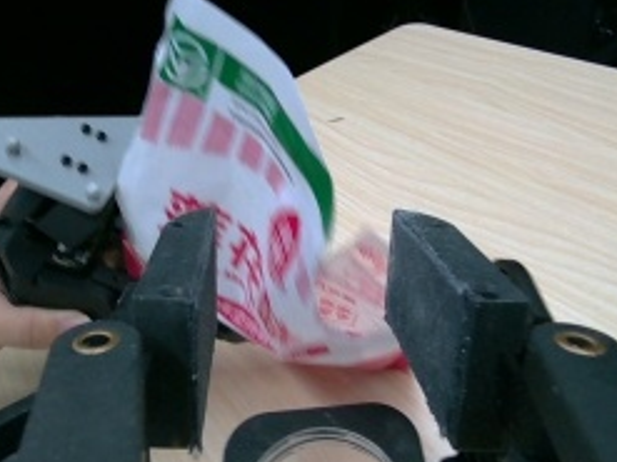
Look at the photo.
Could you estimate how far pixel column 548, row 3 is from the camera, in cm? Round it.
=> Approximately 145 cm
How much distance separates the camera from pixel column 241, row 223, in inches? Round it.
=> Approximately 7 in
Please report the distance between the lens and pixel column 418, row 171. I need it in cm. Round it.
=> Approximately 46 cm
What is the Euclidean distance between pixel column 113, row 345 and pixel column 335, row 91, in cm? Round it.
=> Approximately 54 cm
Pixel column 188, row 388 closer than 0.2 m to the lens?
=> Yep
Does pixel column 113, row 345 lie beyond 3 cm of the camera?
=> Yep
